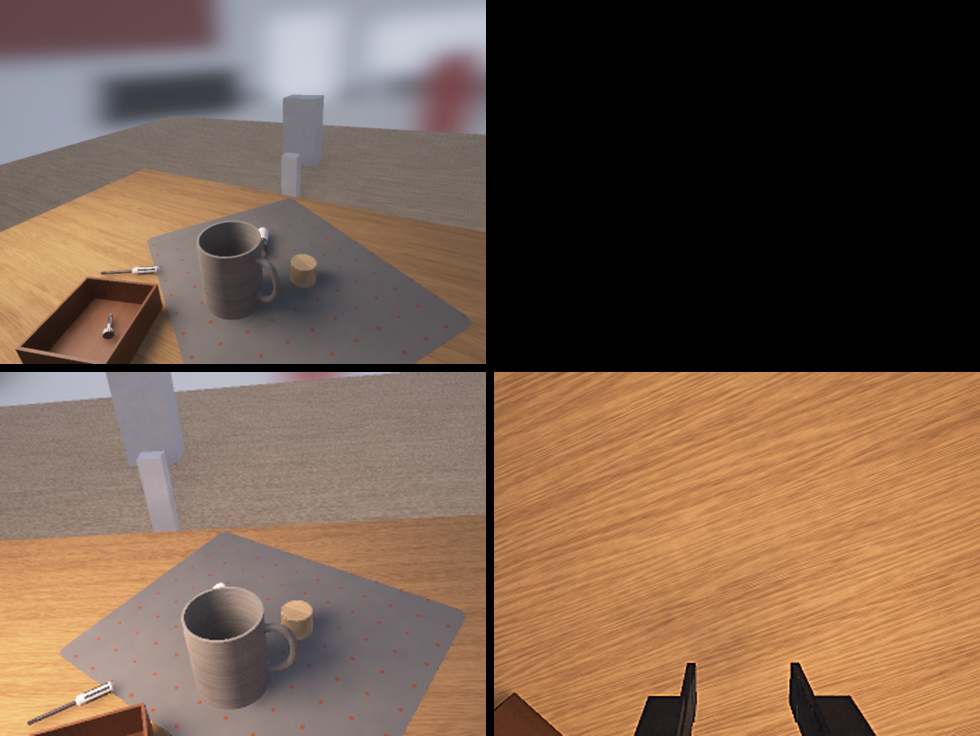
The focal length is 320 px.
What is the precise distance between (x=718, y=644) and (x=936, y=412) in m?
0.177

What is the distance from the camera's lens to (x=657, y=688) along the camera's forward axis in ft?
0.650

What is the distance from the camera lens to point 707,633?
0.636 ft

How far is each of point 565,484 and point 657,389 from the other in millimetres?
71

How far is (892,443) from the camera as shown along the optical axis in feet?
0.595

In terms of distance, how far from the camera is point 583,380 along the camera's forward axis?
165 mm

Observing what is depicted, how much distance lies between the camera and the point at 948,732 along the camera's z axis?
21.8cm

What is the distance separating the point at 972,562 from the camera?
0.646ft

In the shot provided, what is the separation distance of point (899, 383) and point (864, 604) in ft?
0.399

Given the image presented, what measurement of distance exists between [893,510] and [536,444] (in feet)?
0.656

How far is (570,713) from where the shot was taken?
0.647ft

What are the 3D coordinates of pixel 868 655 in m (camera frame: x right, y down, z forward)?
(0.083, 0.065, 0.204)

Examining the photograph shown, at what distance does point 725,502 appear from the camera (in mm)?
180

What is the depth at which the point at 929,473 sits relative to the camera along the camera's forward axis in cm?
18.6

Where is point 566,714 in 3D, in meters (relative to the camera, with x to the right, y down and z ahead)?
(-0.112, 0.105, 0.197)

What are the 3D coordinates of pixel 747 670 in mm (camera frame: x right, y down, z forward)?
(6, 75, 200)
